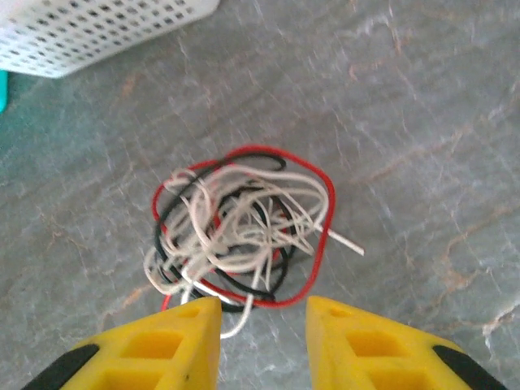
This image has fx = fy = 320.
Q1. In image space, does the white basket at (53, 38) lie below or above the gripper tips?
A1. above

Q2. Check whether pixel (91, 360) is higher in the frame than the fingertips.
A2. no

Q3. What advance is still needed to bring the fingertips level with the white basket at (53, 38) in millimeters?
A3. 190

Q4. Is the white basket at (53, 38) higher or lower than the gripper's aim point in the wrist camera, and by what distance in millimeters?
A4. up 73

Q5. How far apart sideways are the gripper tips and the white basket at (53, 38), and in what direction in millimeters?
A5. left 155

